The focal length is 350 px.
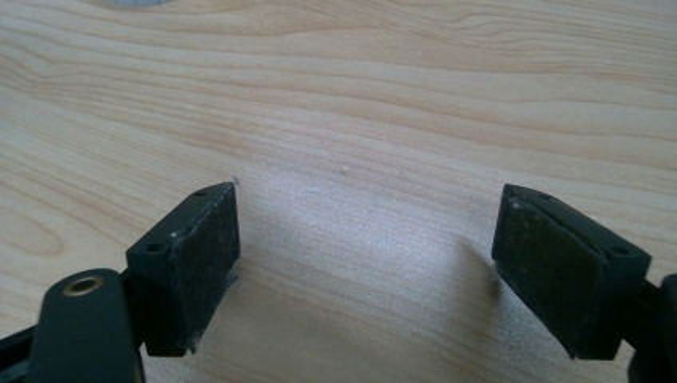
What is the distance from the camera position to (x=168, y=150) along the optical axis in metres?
0.12

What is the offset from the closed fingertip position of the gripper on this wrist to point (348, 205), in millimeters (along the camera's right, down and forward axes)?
(-5, -2, 1)

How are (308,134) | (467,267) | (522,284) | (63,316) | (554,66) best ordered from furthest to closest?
(554,66), (308,134), (467,267), (522,284), (63,316)

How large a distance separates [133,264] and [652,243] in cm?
14.5

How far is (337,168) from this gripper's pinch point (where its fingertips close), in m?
0.02

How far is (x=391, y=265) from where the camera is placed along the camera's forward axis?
0.10 metres

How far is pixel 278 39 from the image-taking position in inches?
5.96

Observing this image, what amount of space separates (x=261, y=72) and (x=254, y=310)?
0.306ft

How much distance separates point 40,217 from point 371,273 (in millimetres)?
105

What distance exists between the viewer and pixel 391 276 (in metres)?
0.10

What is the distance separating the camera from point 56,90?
0.14m

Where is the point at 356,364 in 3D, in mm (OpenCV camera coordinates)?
(5, 45, 90)

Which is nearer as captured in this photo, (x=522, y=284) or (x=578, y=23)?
(x=522, y=284)

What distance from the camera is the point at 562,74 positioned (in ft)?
0.48

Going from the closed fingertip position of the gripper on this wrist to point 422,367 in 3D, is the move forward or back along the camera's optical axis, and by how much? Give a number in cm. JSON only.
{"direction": "back", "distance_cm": 2.2}

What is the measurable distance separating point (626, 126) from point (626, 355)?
3.65 inches

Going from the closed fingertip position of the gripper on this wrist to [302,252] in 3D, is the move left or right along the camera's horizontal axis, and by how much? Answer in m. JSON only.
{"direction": "left", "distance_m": 0.019}

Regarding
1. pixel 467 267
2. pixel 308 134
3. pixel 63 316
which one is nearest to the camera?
pixel 63 316

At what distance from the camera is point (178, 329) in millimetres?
64

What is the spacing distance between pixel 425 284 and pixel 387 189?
1.31 inches

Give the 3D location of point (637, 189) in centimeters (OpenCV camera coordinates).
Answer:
(10.4, -0.1, 12.0)

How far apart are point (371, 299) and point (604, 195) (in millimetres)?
89

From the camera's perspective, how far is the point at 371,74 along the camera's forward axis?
142 mm

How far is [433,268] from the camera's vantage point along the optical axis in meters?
0.10

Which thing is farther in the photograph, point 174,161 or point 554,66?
point 554,66

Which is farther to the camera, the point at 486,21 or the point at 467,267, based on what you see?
the point at 486,21

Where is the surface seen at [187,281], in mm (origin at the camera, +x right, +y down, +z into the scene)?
(-28, 17, 65)
